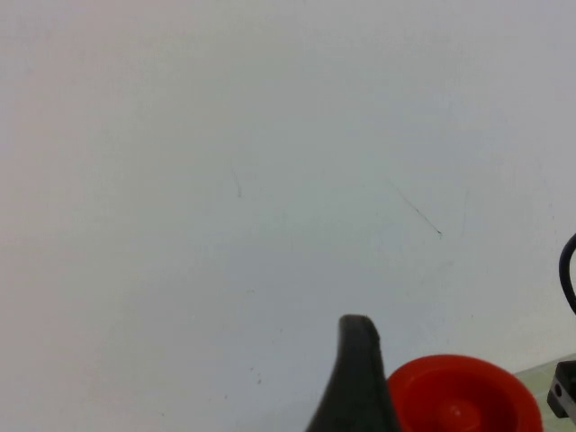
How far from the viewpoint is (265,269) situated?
1.920ft

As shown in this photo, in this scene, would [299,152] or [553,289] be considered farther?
[553,289]

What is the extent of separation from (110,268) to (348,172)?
25.8cm

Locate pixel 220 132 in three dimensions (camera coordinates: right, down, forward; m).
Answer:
(-0.065, -0.083, 0.510)

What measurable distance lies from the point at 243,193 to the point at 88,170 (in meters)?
0.145

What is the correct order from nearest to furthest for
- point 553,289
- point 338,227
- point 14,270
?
1. point 14,270
2. point 338,227
3. point 553,289

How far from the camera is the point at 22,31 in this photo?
0.417 meters

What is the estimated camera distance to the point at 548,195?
0.707m

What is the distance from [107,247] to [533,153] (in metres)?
0.503

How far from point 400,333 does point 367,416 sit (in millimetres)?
642

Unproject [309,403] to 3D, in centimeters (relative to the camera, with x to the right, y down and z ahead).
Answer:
(2.4, 22.6, 67.9)

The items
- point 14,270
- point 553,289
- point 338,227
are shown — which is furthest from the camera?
point 553,289

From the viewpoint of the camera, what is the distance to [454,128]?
61.1 centimetres

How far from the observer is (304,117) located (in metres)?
0.536

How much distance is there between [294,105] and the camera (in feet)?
1.732

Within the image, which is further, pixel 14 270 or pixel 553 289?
pixel 553 289

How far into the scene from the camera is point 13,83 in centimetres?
43.0

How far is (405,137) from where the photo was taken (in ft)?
1.933

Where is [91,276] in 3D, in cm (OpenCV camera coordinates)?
(-18.6, 5.2, 51.7)

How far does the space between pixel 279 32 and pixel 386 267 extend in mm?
298

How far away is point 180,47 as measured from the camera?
46.8cm

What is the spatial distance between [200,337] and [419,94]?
347 millimetres

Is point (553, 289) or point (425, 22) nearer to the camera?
point (425, 22)
